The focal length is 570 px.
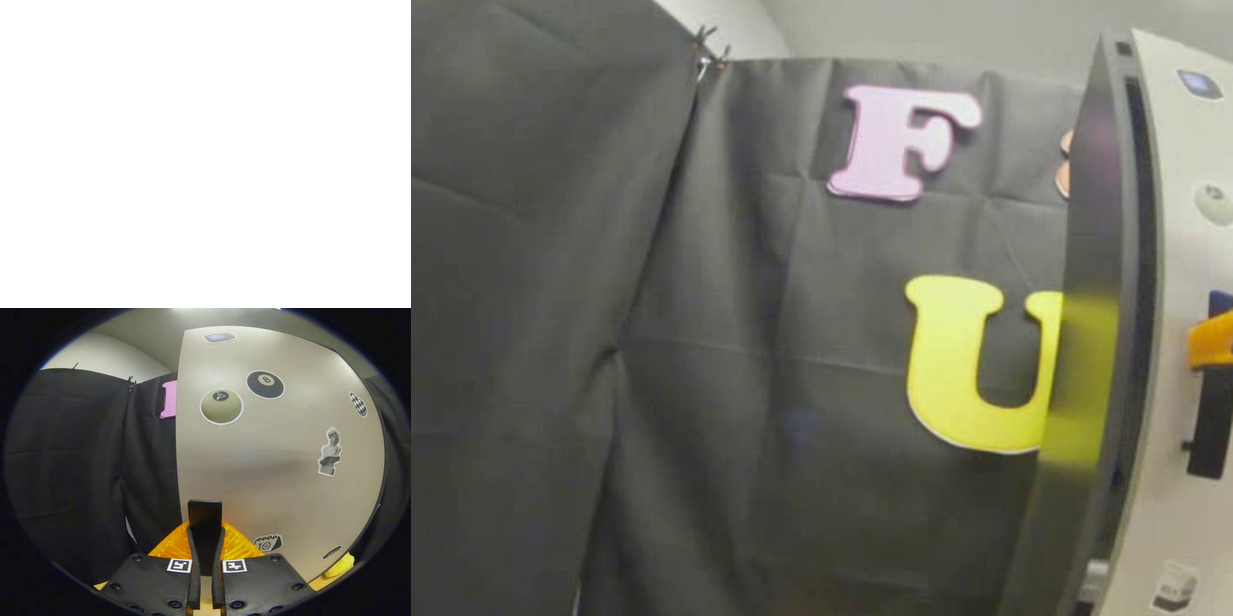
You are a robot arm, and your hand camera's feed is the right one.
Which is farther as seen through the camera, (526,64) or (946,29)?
(946,29)

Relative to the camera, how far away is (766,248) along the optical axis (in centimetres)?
107.6

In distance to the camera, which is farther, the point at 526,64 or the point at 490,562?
the point at 526,64

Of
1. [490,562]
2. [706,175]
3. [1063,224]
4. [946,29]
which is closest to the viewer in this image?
[490,562]

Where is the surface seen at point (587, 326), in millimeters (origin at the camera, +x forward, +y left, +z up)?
(939, 418, -23)

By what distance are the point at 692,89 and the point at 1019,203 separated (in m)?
0.802

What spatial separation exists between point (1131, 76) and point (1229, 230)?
0.230 m

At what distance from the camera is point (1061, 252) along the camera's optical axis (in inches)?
38.28

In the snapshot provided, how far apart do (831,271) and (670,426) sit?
1.449ft

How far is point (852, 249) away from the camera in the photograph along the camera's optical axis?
1039 millimetres

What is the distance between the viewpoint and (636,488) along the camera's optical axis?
922 mm

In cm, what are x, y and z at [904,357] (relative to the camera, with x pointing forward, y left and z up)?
(94.1, -14.2, -9.3)

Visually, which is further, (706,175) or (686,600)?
(706,175)

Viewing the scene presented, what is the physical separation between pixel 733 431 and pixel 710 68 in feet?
3.283

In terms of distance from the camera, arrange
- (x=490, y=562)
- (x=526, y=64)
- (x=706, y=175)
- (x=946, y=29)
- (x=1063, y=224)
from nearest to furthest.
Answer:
(x=490, y=562) < (x=526, y=64) < (x=1063, y=224) < (x=706, y=175) < (x=946, y=29)

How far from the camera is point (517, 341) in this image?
79.7cm

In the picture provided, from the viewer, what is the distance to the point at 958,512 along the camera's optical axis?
2.735 ft

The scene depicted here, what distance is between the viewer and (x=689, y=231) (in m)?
1.087

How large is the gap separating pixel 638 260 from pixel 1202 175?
95.5 centimetres

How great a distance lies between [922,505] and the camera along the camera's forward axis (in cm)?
85.0

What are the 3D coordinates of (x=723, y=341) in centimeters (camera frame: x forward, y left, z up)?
(100.2, 17.9, -6.8)

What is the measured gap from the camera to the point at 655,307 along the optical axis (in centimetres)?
103.9

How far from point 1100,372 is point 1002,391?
44.8 cm
